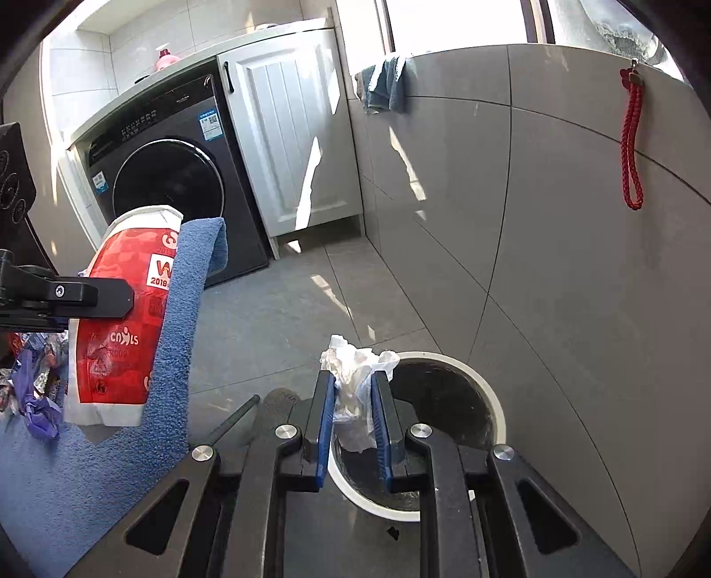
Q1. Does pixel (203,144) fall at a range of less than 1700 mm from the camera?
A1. Yes.

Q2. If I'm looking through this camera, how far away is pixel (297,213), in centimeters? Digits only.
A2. 103.0

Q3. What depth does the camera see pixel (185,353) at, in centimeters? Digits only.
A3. 22.8

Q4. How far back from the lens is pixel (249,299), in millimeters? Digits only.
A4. 994

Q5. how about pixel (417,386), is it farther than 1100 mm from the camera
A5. No.

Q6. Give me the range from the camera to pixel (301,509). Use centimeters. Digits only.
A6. 47.1

